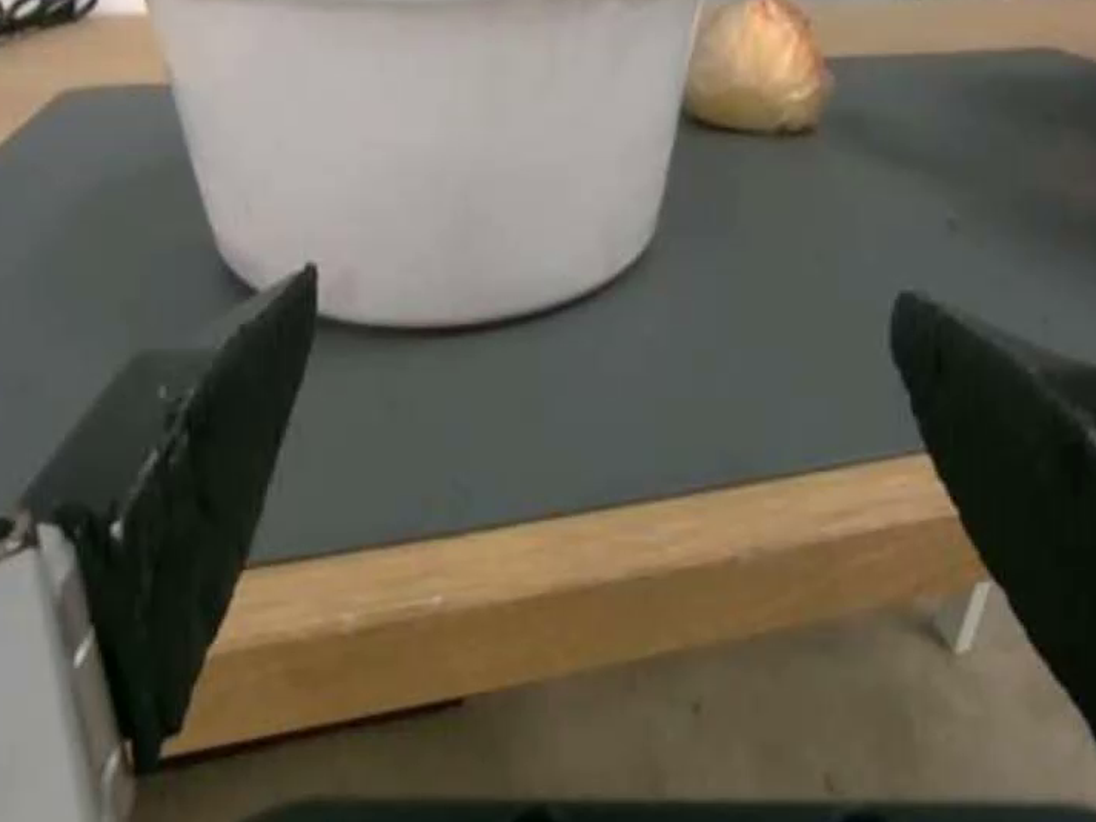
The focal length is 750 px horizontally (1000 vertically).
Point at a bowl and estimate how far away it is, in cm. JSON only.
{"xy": [423, 97], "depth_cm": 22.6}
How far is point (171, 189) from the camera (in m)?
0.361
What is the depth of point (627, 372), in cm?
25.8
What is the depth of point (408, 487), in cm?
21.1
